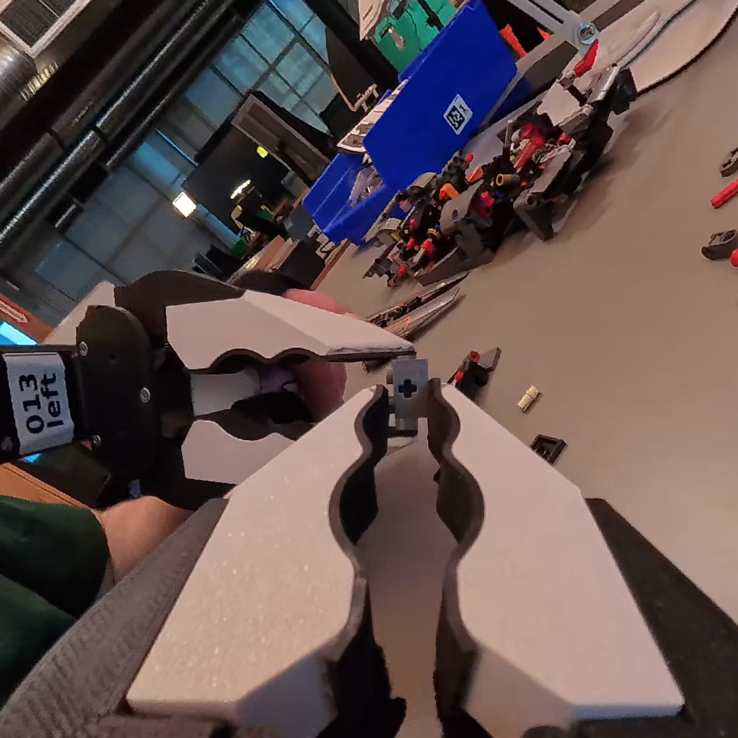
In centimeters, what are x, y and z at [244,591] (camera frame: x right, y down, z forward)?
(-1.7, 3.1, 7.4)

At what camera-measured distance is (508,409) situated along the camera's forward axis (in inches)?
10.70

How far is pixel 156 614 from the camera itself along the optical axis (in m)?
0.072

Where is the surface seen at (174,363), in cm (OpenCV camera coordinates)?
(-7.8, 0.0, 23.4)

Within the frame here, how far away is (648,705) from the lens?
57mm

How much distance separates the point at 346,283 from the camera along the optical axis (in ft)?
2.566

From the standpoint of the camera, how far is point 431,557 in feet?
0.787

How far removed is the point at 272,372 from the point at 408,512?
0.325 feet

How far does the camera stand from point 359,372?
47.8cm

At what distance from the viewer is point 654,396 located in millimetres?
202

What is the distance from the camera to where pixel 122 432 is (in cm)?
24.2

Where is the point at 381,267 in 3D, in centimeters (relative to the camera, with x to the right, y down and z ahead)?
(1.5, -9.5, 57.1)

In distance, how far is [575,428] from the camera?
223 mm
